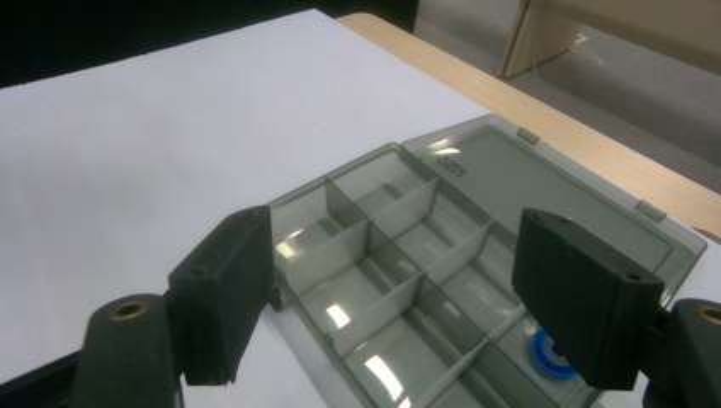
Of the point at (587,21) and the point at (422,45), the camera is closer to the point at (422,45).
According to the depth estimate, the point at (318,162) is 13 in from the camera.
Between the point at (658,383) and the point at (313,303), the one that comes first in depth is the point at (658,383).
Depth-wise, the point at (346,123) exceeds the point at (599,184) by 2 in.
